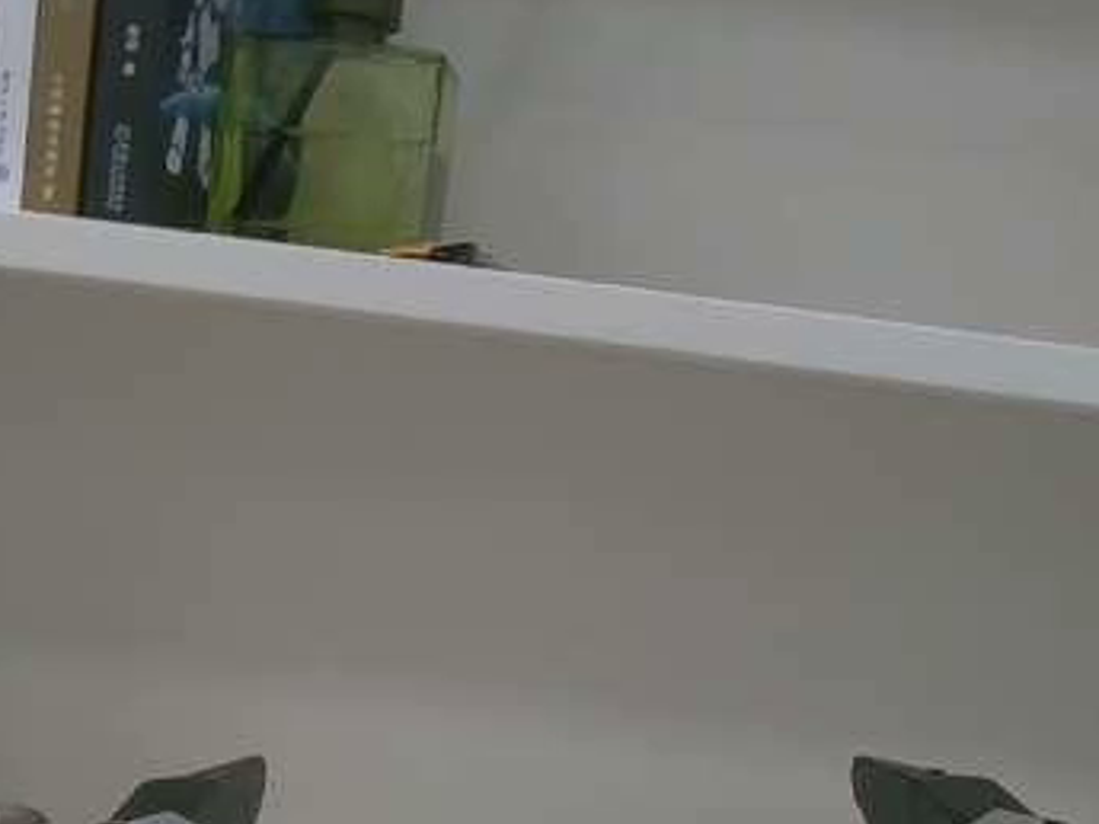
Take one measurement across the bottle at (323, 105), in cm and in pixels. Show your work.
Real size ≈ 9.3 cm
Opposite edges: (223, 96), (452, 118)
Apparent size = √((452 − 223)² + (118 − 96)²) = 230 px
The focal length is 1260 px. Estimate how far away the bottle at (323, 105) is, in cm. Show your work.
Depth = focal length × real size ÷ apparent size = 1260 × 9.3 ÷ 230 = 50.9 cm
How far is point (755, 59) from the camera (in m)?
0.62
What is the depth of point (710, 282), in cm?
63.0
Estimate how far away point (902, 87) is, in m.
0.62
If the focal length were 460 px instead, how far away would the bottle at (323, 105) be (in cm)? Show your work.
Depth = focal length × real size ÷ apparent size = 460 × 9.3 ÷ 230 = 18.6 cm
